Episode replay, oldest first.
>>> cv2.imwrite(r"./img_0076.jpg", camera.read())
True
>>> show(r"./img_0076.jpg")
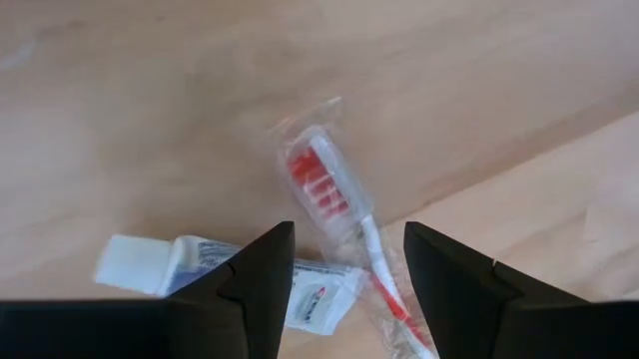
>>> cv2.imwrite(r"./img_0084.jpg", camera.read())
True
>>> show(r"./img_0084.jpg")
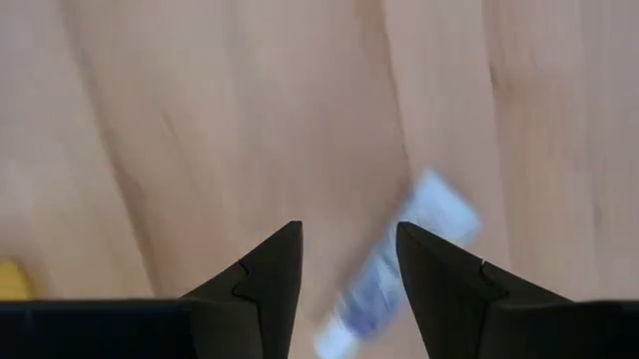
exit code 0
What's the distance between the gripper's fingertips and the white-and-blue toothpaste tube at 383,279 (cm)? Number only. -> 4.8
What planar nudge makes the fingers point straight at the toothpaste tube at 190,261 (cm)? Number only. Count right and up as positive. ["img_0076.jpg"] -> (-5.0, -0.1)
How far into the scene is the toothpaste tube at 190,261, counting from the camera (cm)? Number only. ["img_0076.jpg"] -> 9.8
